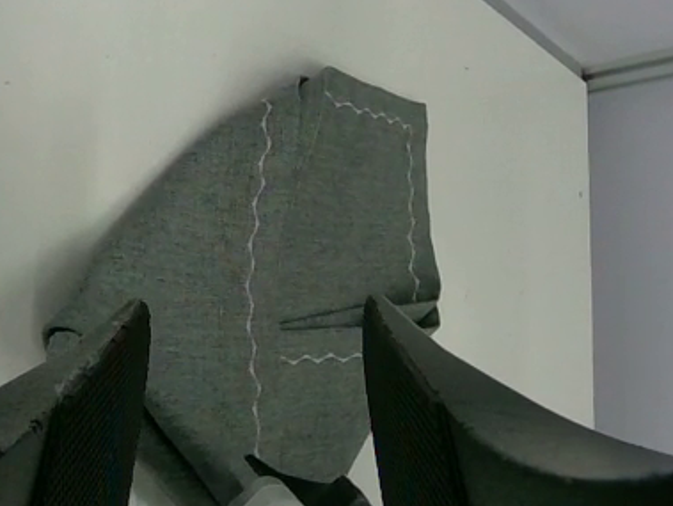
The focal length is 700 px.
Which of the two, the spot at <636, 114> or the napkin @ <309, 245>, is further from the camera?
The spot at <636, 114>.
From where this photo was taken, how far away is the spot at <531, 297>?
27.9 in.
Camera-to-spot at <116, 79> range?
13.2 in.
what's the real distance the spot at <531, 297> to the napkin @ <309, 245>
13.3 in.
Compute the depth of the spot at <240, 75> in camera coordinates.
16.0 in.
